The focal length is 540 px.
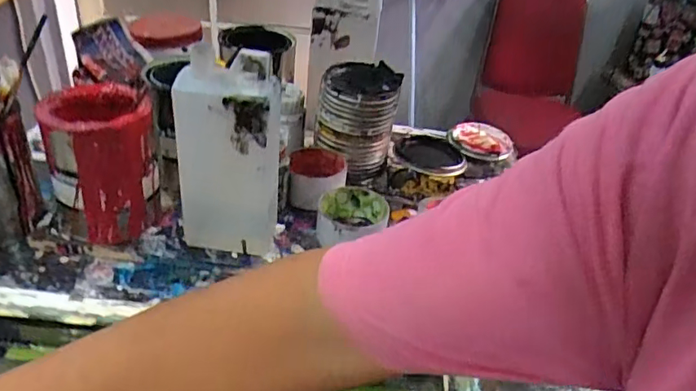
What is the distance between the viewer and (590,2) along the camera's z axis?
2368mm

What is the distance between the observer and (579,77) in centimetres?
256.9

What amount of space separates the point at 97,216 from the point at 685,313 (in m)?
0.537

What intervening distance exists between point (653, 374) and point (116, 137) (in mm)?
490

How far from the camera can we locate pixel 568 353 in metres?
0.278

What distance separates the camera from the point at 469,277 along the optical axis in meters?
0.257

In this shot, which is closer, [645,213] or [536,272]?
[645,213]

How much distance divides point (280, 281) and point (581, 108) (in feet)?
8.802

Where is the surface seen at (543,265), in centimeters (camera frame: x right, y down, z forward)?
(8.9, 3.2, 24.6)

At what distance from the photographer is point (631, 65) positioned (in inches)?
83.78

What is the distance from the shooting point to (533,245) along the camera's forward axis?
0.243 meters

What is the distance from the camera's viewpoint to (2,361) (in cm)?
47.4

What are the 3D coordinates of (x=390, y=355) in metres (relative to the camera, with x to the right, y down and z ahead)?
(0.024, 0.088, 0.297)

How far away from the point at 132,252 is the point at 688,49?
72.50 inches

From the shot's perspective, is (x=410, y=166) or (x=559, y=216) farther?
(x=410, y=166)

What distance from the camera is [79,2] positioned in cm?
203.3

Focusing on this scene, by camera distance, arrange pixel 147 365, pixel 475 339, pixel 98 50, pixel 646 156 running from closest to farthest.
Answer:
pixel 646 156 < pixel 475 339 < pixel 147 365 < pixel 98 50

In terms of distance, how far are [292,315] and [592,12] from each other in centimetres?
258.0

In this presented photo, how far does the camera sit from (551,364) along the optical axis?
0.290 metres

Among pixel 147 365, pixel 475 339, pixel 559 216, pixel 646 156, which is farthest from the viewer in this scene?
pixel 147 365

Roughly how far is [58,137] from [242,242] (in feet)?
0.693

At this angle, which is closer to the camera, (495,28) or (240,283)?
(240,283)

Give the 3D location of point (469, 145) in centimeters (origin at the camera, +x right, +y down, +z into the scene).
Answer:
(19.8, -8.1, 87.3)
